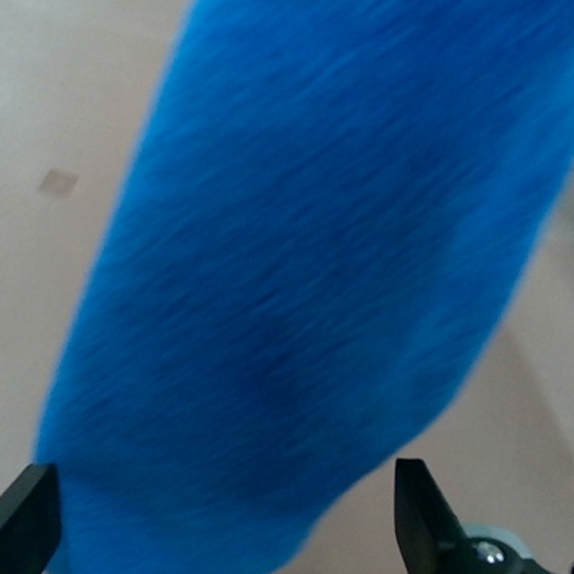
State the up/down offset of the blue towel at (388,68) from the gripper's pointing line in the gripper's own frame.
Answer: up by 10.3 cm
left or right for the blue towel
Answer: right
